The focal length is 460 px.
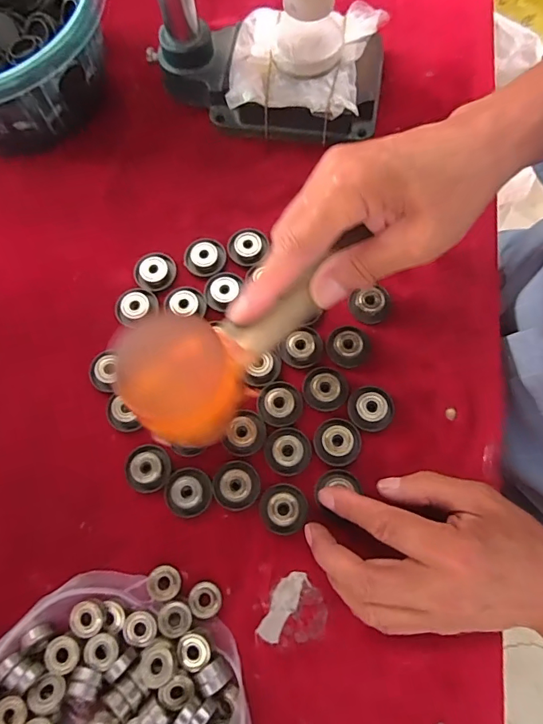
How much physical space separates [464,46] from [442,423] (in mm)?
363

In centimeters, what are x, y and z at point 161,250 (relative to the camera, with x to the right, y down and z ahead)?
(-9.1, -9.2, 37.7)

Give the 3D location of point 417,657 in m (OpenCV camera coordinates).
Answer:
(0.093, 0.188, 0.290)

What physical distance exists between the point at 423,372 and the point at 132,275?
9.56 inches

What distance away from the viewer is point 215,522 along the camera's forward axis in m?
0.324

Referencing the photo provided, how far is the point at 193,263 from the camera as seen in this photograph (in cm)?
37.1

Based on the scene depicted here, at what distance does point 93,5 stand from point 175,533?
40.0cm

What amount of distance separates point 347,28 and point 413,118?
0.316ft

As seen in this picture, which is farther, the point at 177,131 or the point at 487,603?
the point at 177,131

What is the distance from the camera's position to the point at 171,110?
426 mm

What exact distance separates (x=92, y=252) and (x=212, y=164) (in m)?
0.130

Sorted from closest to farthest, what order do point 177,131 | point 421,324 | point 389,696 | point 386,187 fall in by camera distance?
point 386,187 → point 389,696 → point 421,324 → point 177,131

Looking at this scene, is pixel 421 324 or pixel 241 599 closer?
pixel 241 599

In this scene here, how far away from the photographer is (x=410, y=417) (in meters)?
0.339

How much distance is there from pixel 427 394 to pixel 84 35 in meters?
0.374

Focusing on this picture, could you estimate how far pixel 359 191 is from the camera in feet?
0.711

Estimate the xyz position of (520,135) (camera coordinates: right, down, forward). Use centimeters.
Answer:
(12.5, -11.3, 22.9)

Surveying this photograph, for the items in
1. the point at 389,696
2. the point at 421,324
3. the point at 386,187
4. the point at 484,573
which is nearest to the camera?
the point at 386,187

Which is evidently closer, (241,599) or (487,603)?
(487,603)

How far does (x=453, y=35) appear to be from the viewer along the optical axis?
439 millimetres

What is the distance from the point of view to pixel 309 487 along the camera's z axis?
32.2cm

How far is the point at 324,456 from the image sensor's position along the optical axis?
0.322 m

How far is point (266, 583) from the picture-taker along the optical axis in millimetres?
307
